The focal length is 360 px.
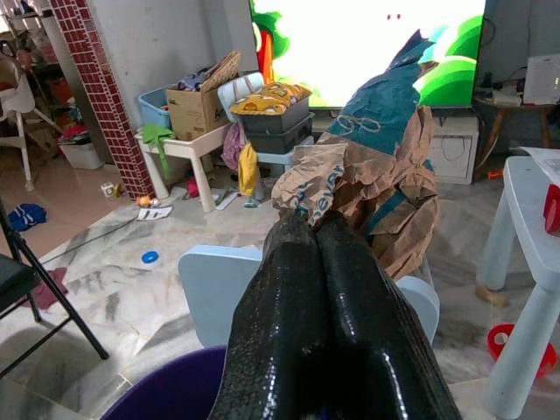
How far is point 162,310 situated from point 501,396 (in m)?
1.027

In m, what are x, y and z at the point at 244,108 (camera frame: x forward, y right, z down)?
(1.590, -0.136, -0.433)

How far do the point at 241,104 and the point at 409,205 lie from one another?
61.29 inches

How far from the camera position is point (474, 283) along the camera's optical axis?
1.148 meters

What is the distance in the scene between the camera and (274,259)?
6.8cm

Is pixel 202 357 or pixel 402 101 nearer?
pixel 402 101

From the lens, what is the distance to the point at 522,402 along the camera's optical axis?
2.518 feet

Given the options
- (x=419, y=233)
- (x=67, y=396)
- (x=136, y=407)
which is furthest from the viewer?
(x=67, y=396)

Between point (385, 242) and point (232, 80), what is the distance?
1776 millimetres

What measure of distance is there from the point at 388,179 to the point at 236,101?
65.02 inches

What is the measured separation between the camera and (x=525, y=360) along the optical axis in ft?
2.324

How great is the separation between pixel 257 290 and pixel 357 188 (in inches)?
2.16

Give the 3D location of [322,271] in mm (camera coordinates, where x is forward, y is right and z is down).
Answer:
(67, 9, 12)

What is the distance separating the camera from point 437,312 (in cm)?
37.6

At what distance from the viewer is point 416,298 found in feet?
1.243

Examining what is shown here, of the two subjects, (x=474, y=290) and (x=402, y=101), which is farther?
(x=474, y=290)

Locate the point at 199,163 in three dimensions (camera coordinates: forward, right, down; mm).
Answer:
(1722, -362, -207)

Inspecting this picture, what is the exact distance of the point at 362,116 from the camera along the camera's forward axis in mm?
134

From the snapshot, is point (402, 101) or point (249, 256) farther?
point (249, 256)

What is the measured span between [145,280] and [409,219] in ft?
4.783

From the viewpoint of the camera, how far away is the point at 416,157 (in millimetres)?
134

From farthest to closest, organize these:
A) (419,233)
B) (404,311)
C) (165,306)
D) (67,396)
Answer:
(165,306), (67,396), (419,233), (404,311)

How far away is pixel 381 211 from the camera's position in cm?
11.5
